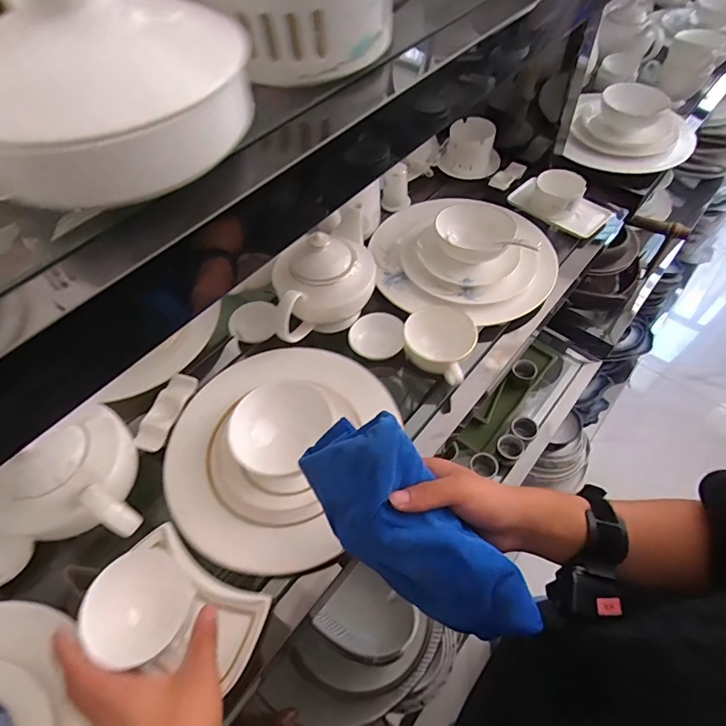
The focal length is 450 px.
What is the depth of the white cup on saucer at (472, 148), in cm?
80.3
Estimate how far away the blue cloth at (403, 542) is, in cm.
36.0
